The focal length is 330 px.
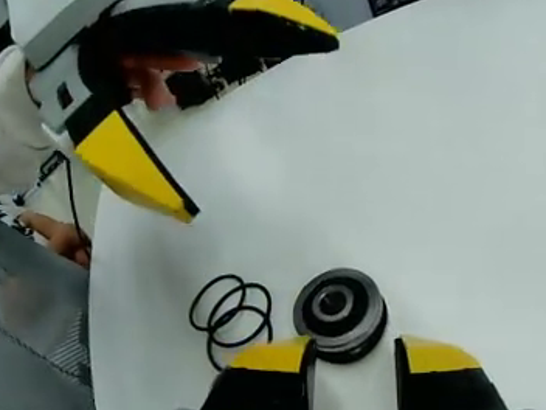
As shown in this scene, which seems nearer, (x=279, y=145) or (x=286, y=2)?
(x=286, y=2)

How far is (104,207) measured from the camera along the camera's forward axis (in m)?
0.430

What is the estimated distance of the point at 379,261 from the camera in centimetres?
16.5

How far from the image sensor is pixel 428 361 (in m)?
0.081

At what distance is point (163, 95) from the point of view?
0.203m

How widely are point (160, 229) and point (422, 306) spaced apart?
0.243 metres

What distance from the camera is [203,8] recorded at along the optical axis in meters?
0.130

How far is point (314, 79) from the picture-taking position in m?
0.418

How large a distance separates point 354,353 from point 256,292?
0.259 feet

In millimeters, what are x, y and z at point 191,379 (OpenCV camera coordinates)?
(-51, 97, 164)

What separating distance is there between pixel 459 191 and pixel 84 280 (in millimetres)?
357

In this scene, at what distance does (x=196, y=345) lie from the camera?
181mm

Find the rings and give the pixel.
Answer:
[233, 311]

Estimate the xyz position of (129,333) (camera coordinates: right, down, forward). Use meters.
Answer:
(-0.111, 0.094, 0.216)

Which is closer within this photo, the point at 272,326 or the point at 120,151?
the point at 120,151

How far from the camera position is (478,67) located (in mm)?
265

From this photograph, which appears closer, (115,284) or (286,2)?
(286,2)

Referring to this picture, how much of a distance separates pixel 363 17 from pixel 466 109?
6.436 feet
